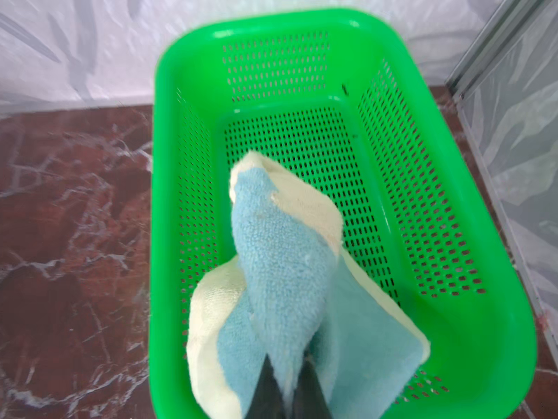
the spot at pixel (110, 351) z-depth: 25 centimetres
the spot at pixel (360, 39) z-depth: 28 centimetres
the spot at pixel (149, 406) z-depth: 23 centimetres
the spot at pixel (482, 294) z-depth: 18 centimetres
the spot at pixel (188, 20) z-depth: 30 centimetres
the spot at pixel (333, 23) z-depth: 27 centimetres
